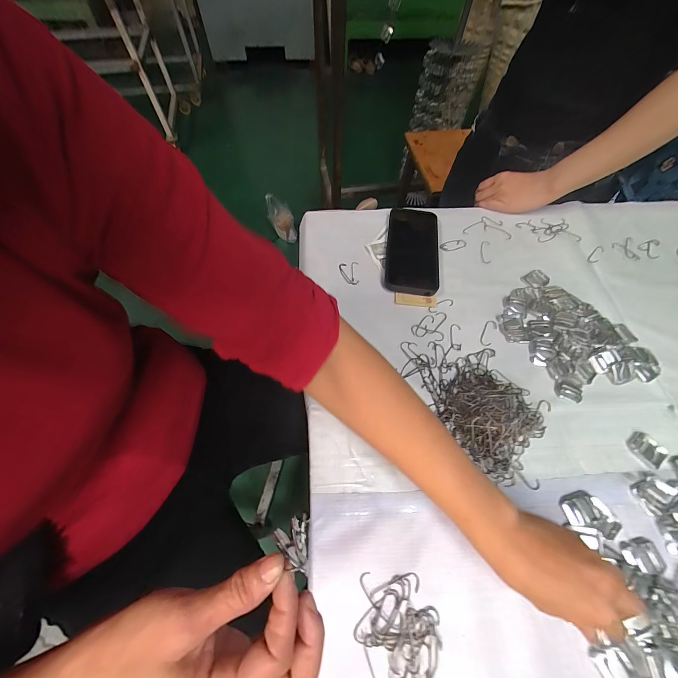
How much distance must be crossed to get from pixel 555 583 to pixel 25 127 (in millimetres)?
395

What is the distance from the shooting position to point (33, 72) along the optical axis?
10.9cm

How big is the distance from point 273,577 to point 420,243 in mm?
498

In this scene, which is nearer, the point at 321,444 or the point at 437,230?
the point at 321,444

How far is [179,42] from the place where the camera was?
185.7cm

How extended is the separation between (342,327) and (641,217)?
26.79 inches

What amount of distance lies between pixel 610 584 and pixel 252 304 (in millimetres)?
325

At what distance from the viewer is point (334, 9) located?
2.893 ft

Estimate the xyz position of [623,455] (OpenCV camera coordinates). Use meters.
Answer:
(0.335, 0.138, 0.353)

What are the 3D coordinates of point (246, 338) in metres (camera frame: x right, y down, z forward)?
(-0.063, -0.001, 0.204)

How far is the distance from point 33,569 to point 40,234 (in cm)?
30.7

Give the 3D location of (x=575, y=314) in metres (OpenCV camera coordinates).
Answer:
(0.340, -0.035, 0.431)

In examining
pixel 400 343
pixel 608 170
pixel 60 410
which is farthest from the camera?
pixel 608 170

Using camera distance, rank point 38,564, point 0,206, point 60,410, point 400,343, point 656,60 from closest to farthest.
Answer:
point 0,206 < point 60,410 < point 38,564 < point 400,343 < point 656,60

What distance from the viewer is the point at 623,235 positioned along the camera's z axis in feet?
1.730

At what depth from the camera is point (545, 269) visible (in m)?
0.480

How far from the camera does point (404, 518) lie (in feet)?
1.023

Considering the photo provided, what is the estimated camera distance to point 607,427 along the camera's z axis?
368mm

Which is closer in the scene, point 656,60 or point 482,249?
point 482,249

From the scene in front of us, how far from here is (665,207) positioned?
0.595m

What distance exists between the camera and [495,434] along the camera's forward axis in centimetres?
33.4

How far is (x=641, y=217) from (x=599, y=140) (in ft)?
0.701

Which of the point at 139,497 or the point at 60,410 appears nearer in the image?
the point at 60,410
